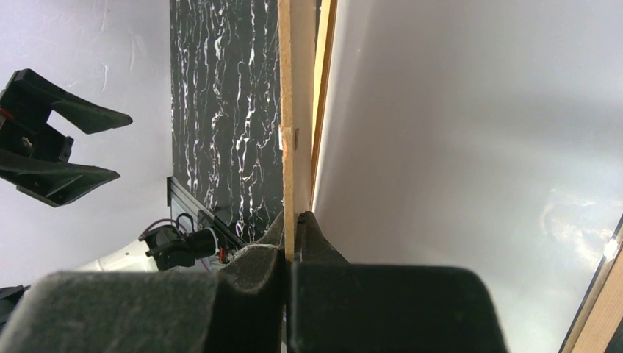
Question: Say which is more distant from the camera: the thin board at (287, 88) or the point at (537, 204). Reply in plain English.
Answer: In this photo, of the thin board at (287, 88) and the point at (537, 204), the more distant one is the point at (537, 204).

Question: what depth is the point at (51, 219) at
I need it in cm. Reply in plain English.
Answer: The estimated depth of the point at (51, 219) from the camera is 75.7 cm.

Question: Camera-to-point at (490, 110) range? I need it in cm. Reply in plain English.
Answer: Relative to the camera, the point at (490, 110) sits at a depth of 27.1 cm.

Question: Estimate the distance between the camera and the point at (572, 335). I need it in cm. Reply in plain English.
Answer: The z-distance from the camera to the point at (572, 335) is 24.5 cm.

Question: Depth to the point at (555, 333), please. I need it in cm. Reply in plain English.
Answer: The picture puts the point at (555, 333) at a depth of 25.4 cm.

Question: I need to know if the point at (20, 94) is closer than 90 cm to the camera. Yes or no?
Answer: Yes

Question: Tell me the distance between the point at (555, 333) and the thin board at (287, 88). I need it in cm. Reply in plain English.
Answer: The distance of the point at (555, 333) from the thin board at (287, 88) is about 30.3 cm.

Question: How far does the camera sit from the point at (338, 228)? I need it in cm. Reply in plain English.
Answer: In camera coordinates, the point at (338, 228) has a depth of 42.9 cm.

